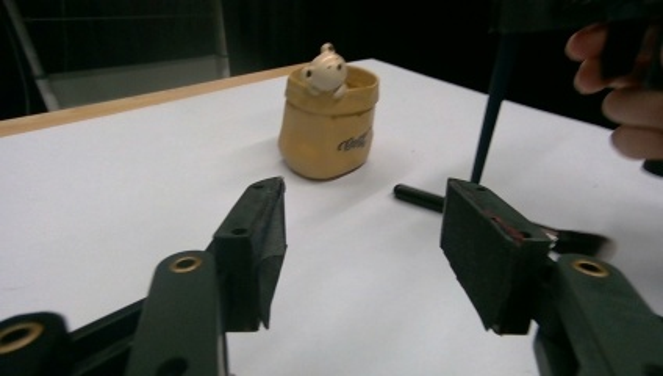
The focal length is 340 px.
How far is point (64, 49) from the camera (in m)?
1.288
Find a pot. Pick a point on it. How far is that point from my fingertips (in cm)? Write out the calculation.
Where the fingertips would meet: pixel (361, 211), depth: about 11.4 cm
Pot: pixel (329, 129), depth: about 26.2 cm
Ahead = object depth - fingertip depth = 26.2 - 11.4 = 14.8 cm
Right of the fingertips: about -1.2 cm
Down from the fingertips: about -5.3 cm
Distance = sqrt(ahead^2 + right^2 + down^2) = sqrt(14.8^2 + (-1.2)^2 + (-5.3)^2) = 15.8 cm
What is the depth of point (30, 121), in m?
0.383
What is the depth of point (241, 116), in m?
0.388
